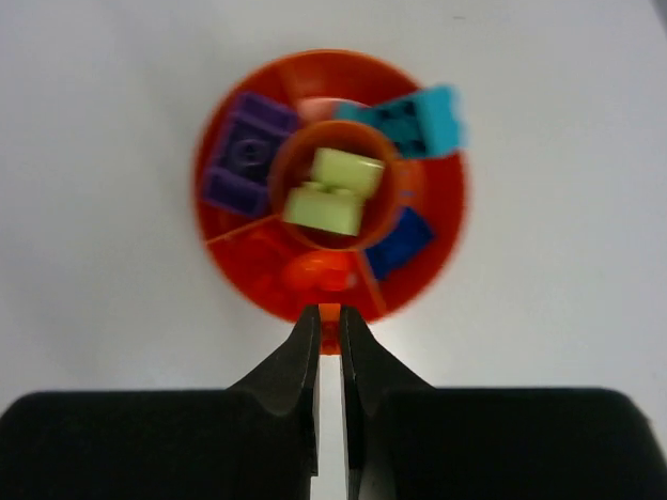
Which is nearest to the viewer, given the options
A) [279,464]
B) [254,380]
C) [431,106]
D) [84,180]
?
[279,464]

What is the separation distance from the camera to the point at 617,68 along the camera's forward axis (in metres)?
0.333

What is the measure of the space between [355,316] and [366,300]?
112 millimetres

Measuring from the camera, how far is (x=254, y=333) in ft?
1.035

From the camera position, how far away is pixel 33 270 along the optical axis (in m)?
0.300

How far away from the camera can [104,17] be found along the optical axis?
0.973ft

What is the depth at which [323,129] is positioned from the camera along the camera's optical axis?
202 millimetres

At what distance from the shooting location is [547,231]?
333 millimetres

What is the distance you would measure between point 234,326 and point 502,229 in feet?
0.723

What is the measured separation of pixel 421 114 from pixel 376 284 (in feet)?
0.376

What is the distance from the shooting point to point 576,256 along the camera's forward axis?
33.6cm

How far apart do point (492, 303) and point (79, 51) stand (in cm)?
35.7

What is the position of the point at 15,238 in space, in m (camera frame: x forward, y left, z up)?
(0.297, 0.225, 0.008)

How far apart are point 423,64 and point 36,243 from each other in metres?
0.312

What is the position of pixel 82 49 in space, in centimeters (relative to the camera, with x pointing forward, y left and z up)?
(29.6, 17.6, 14.1)

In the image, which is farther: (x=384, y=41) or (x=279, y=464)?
(x=384, y=41)

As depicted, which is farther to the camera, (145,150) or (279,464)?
(145,150)

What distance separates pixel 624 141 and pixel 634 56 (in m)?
0.069

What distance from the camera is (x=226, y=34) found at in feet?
0.999

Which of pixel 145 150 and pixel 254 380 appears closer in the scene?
pixel 254 380

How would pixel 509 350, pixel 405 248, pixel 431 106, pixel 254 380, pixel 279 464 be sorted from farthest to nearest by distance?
pixel 509 350 > pixel 405 248 > pixel 431 106 > pixel 254 380 > pixel 279 464

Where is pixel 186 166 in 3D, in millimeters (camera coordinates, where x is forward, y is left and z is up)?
(306, 106, 61)

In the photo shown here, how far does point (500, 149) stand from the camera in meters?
0.327
